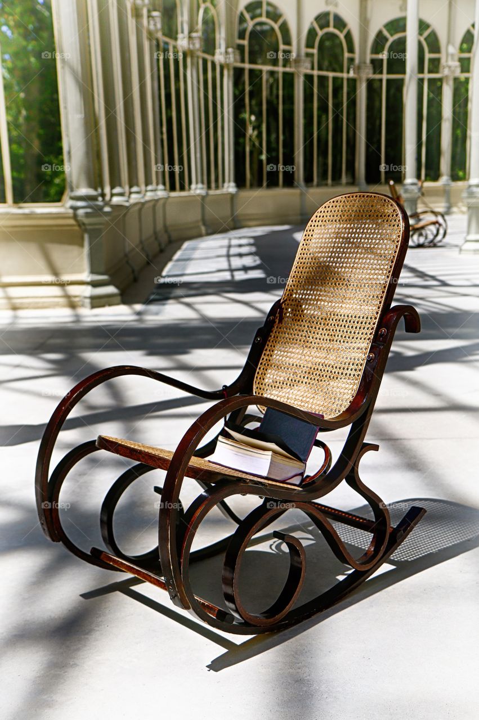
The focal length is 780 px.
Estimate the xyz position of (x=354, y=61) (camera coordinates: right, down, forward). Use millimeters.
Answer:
(3010, -7827, 20562)

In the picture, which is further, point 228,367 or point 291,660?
point 228,367

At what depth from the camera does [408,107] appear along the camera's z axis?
13469 mm

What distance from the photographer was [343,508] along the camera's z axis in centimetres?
297

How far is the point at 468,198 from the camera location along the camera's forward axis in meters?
10.3

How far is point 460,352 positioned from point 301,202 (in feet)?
47.7

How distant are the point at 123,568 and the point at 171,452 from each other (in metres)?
0.36

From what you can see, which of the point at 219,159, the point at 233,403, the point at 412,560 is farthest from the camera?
the point at 219,159

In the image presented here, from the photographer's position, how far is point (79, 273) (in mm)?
7457

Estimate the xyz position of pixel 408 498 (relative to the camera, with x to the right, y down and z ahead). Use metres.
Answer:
(0.65, 0.53, 3.03)

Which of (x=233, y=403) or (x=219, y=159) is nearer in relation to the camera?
(x=233, y=403)

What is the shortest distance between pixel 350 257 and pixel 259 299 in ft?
17.2

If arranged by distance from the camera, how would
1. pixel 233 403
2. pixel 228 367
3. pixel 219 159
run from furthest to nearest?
pixel 219 159
pixel 228 367
pixel 233 403

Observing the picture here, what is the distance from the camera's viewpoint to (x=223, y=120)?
57.1 ft

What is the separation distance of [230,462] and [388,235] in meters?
0.92

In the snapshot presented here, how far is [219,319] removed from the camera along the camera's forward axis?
6902mm

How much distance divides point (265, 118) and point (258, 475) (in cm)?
1744

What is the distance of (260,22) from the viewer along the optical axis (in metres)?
18.3

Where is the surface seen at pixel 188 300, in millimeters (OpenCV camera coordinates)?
(-524, -614, 8031)

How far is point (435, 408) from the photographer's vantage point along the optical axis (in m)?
4.19

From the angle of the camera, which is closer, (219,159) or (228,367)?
(228,367)

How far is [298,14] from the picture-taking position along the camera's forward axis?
18656 mm

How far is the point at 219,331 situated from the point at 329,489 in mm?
4176
